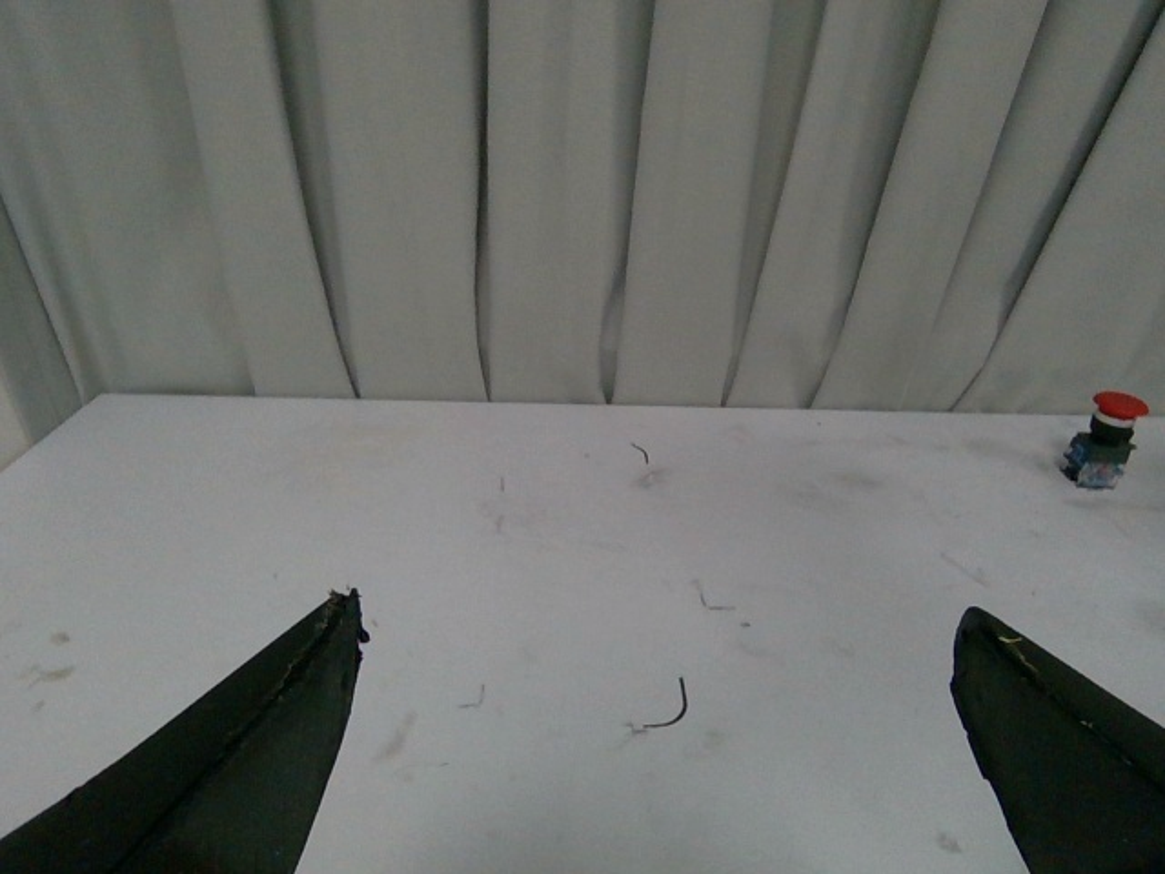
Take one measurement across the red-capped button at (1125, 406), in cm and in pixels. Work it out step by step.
Actual span ≈ 3.7 cm
Opposite edges: (1096, 406), (1145, 406)
Span in pixels = 1145 − 1096 = 49 px
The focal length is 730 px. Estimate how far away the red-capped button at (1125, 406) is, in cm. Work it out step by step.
Distance = focal length × actual span / span in pixels = 730 × 3.7 / 49 = 55.1 cm
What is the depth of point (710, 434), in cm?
65.9
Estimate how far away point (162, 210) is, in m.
0.576
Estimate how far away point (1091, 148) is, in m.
0.558
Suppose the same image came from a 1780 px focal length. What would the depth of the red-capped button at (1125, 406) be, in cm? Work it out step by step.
Distance = focal length × actual span / span in pixels = 1780 × 3.7 / 49 = 134.4 cm
